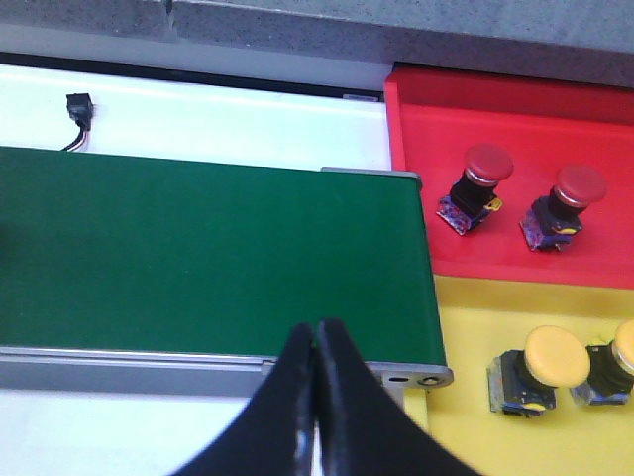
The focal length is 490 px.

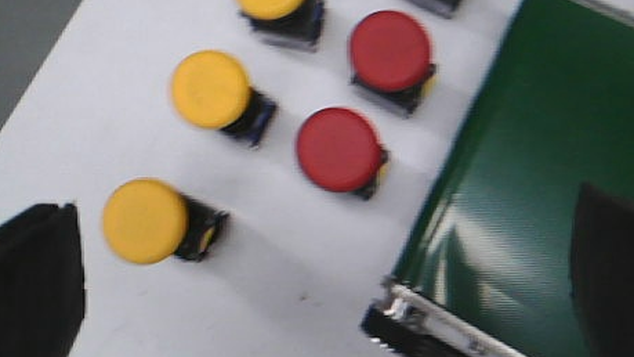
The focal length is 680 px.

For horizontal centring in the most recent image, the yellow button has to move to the right.
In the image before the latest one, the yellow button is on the right.
